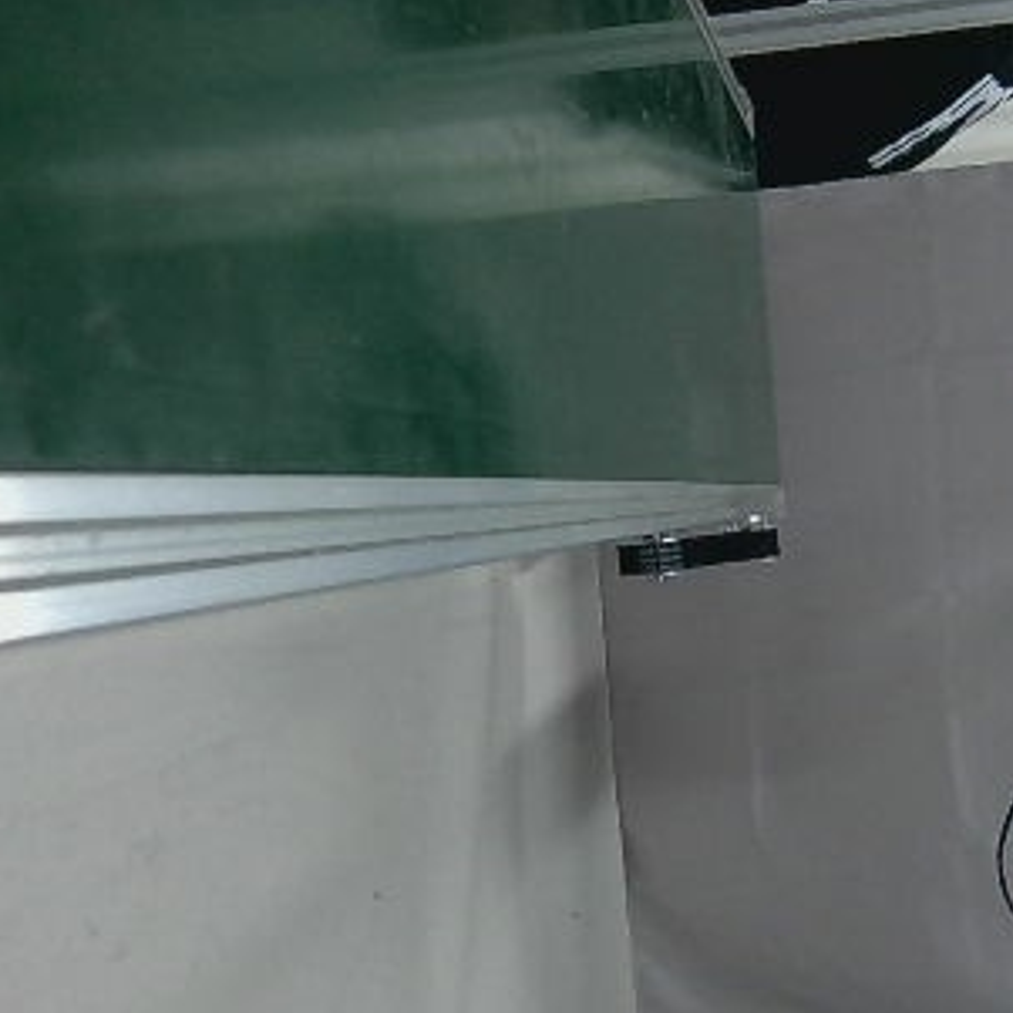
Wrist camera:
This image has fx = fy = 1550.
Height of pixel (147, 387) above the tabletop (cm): 0
